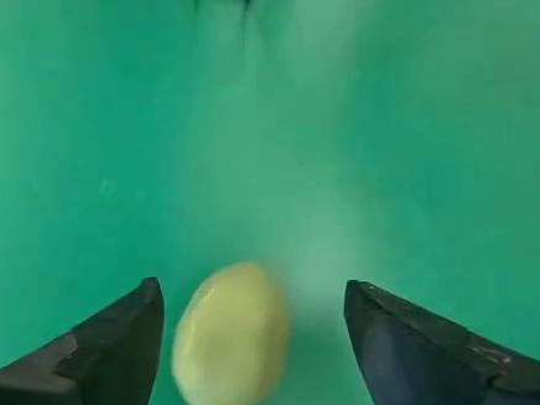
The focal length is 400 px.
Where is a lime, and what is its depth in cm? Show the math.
Position in the image: (229, 341)
Edges: (175, 335), (287, 350)
Apparent size = sqrt((287 - 175)^2 + (350 - 335)^2) = 113 px
Physical size: about 4.3 cm
Distance = focal length * physical size / apparent size = 400 * 4.3 / 113 = 15.2 cm
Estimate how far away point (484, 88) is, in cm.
20.7
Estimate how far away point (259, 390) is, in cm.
14.5
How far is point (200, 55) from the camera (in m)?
0.204
